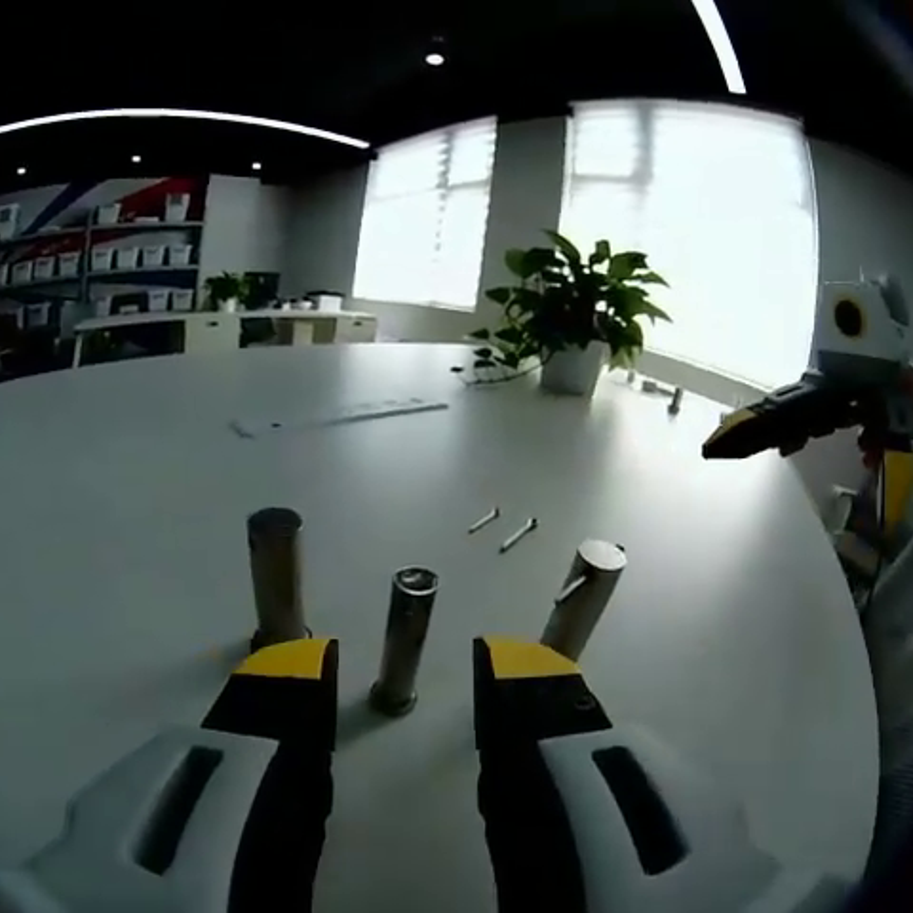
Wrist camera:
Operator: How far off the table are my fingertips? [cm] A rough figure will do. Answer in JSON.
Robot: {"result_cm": 4}
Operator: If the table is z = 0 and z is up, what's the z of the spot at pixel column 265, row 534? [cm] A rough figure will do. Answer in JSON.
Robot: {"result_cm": 6}
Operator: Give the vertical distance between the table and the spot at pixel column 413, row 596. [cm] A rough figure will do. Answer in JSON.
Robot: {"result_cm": 6}
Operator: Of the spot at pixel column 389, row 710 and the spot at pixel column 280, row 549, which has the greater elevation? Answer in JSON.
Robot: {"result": "spot at pixel column 280, row 549"}
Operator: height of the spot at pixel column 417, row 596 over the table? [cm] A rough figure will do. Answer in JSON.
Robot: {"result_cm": 6}
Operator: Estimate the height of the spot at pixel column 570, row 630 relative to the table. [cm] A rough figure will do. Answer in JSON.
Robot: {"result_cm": 3}
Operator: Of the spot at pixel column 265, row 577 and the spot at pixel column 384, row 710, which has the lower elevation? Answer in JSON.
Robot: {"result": "spot at pixel column 384, row 710"}
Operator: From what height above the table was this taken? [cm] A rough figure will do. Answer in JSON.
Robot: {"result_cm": 14}
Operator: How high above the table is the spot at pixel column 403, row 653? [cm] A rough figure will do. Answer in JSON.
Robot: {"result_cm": 4}
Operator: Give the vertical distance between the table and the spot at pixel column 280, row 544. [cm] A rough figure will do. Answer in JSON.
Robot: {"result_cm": 6}
